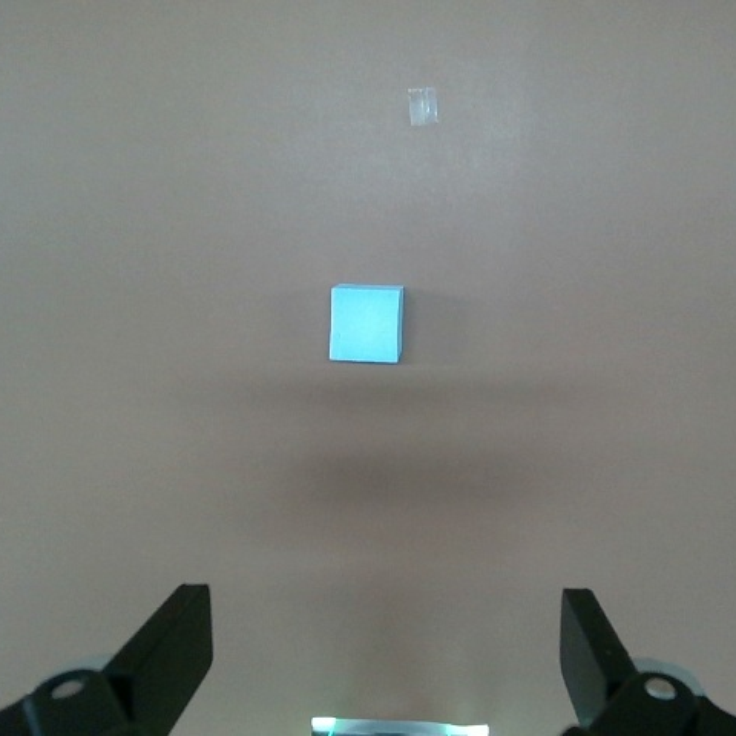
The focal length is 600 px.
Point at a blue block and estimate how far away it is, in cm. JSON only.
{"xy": [365, 313], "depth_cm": 50.4}
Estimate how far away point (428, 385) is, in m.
0.58
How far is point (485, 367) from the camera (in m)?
0.57
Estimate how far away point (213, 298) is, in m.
0.56
